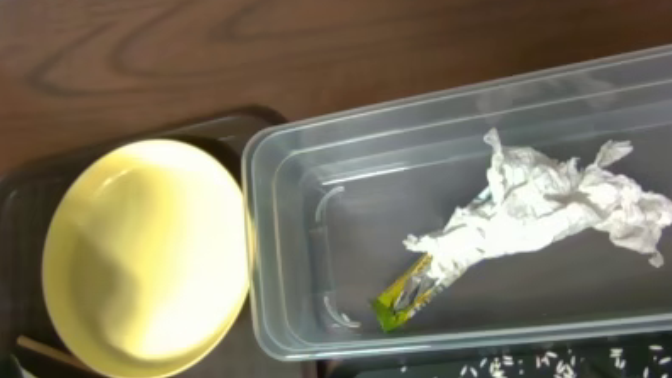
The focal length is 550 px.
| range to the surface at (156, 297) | 16.5in. |
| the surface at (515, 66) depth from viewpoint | 15.8in. |
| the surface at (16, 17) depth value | 20.9in. |
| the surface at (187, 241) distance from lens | 16.7in. |
